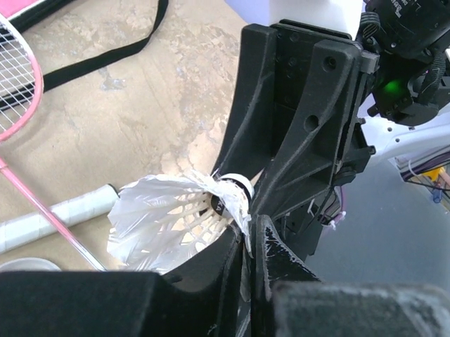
the shuttlecock at (173,212) from gripper fingertips ... 0.040 m
